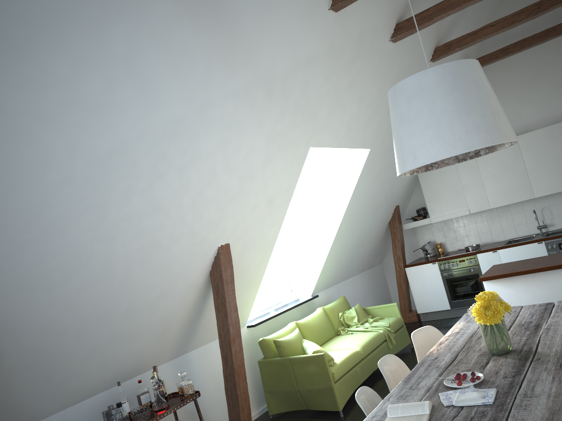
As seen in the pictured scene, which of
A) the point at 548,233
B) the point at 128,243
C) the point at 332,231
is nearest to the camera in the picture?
the point at 128,243

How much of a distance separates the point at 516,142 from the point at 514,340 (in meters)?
1.24

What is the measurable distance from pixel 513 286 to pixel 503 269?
27 cm

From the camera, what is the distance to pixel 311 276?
21.7 ft

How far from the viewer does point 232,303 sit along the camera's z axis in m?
4.38

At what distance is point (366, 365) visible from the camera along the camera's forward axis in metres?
5.35

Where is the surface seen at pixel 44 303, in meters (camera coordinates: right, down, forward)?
(-1.49, 0.59, 3.05)

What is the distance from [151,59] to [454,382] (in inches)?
97.3

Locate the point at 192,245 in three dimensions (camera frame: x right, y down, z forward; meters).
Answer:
(-0.72, 0.29, 4.00)

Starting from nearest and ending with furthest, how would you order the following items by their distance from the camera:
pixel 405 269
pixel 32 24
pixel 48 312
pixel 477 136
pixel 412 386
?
pixel 32 24 < pixel 477 136 < pixel 412 386 < pixel 48 312 < pixel 405 269

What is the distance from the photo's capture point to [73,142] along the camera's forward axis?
106 inches

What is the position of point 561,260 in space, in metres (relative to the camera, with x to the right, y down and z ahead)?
(2.65, 0.47, 4.59)

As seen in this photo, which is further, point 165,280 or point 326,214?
point 326,214

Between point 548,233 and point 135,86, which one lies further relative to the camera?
point 548,233

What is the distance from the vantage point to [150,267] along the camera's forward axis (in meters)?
3.70

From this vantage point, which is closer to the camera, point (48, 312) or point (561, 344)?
point (561, 344)

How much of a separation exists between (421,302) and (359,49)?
4.38 metres

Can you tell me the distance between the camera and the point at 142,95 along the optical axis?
2.92 m

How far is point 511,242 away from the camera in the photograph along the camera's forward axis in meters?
7.39

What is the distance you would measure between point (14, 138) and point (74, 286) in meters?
1.15

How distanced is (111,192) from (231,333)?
185cm

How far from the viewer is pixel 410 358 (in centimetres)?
589

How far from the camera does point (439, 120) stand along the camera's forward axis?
8.54 feet
